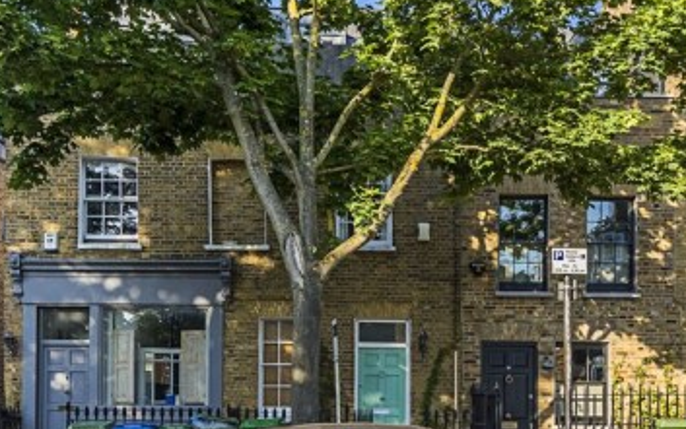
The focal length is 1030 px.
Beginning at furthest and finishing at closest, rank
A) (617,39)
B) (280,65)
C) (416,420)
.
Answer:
1. (416,420)
2. (280,65)
3. (617,39)

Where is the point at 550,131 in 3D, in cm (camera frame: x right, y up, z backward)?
(249, 100, -1226)

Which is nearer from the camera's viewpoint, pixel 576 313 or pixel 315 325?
pixel 315 325

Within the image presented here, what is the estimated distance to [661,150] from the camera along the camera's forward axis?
13.3m

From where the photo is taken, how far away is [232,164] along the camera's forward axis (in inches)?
726

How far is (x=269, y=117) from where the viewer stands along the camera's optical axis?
40.2ft

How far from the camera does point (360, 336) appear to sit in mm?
18346

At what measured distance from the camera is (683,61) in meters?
12.3

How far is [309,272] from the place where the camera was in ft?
39.3

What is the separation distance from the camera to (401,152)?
13.0 m

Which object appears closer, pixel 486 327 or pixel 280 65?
pixel 280 65

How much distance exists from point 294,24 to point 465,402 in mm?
8237

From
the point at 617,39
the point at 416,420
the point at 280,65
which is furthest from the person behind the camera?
the point at 416,420

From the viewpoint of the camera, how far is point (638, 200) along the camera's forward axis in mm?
18188

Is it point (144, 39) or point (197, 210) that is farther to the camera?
point (197, 210)

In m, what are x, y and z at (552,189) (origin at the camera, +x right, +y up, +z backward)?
(3.74, 0.45, -18.23)

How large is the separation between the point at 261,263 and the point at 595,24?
7.90 metres

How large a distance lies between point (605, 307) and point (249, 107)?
27.1 feet

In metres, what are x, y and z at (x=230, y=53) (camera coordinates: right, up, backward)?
(-1.29, 1.84, -11.73)

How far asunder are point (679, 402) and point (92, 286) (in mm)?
10371

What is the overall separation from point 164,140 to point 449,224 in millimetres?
6187

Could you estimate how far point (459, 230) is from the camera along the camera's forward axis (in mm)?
18148

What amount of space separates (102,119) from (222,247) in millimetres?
5243
